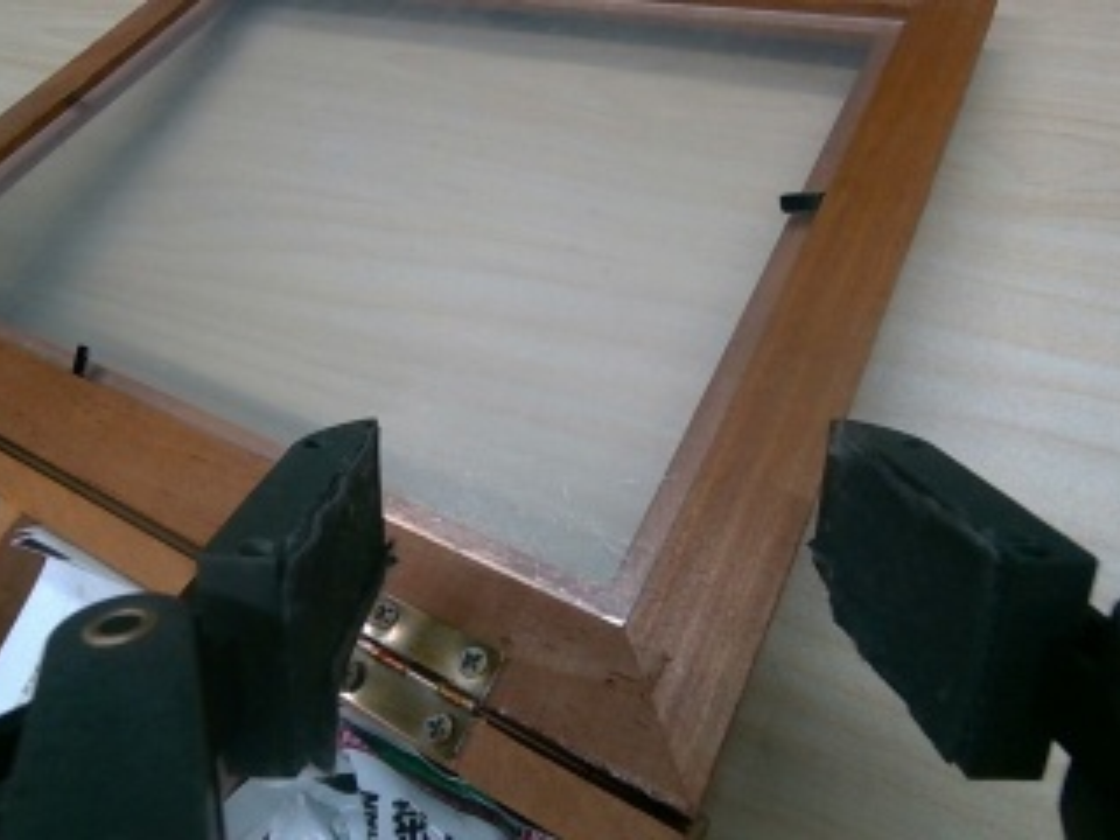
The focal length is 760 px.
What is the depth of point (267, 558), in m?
0.065
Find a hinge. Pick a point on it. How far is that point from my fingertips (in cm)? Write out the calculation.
Where the fingertips would meet: at (594, 463), depth ≈ 11.2 cm
Hinge: at (425, 670), depth ≈ 10.6 cm
Forward = object depth − fingertip depth = 10.6 − 11.2 = -0.6 cm
Right of the fingertips ≈ -2.4 cm
Down from the fingertips ≈ 2.8 cm
Straight-line distance = √(forward² + right² + down²) = √((-0.6)² + (-2.4)² + 2.8²) = 3.7 cm
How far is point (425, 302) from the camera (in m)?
0.200
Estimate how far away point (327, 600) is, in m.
0.073
